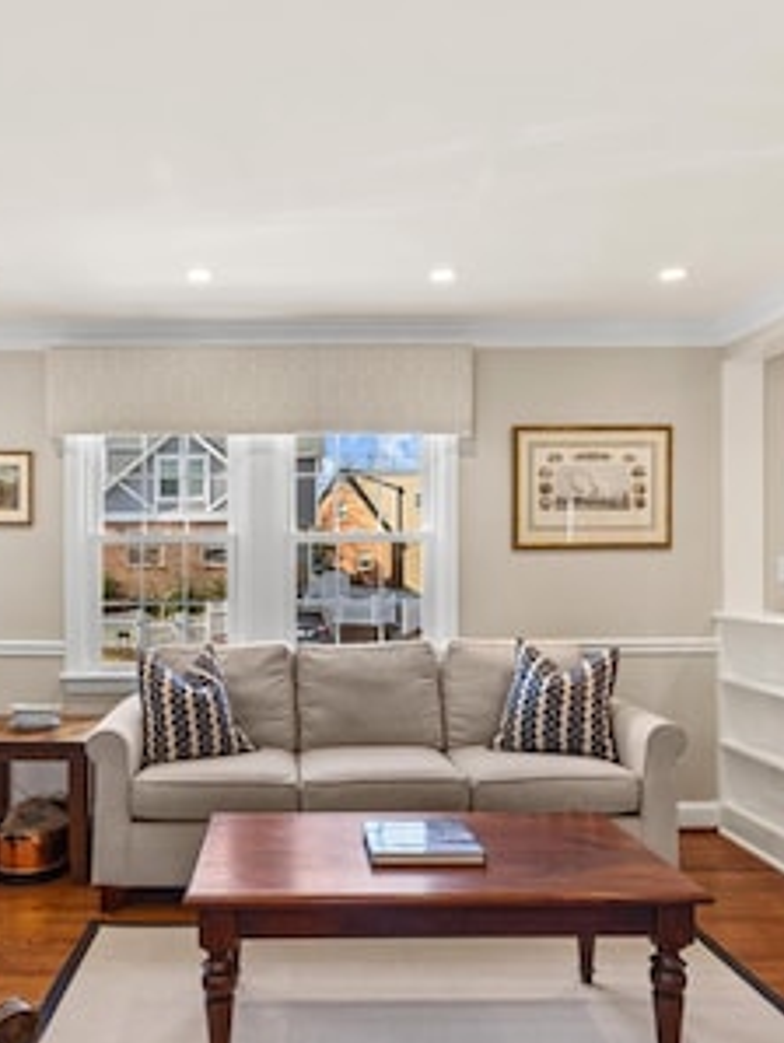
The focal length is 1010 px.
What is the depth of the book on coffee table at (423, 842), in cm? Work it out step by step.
Opposite edges: (362, 842), (480, 842)
True span ≈ 32.2 cm
Apparent span = 480 - 362 = 118 px
Distance = focal length * true span / apparent span = 1010 * 32.2 / 118 = 275.6 cm
